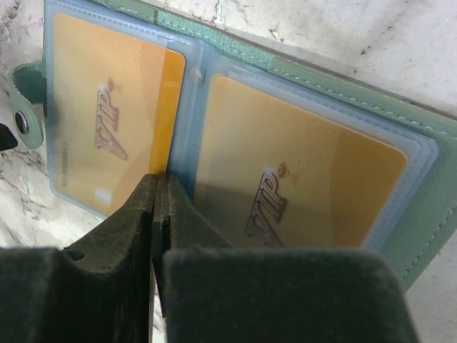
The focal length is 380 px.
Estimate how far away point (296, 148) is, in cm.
10.8
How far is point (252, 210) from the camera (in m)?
0.124
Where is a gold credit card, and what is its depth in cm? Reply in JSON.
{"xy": [297, 176], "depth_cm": 11.0}
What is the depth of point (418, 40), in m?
0.089
